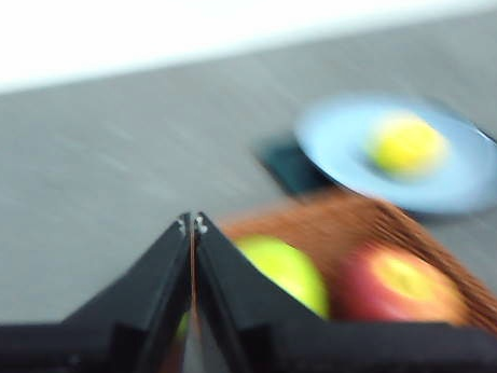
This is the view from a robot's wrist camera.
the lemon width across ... 3 in.
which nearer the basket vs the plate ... The basket.
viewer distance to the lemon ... 20 in.
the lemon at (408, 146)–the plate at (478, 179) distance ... 3 in.
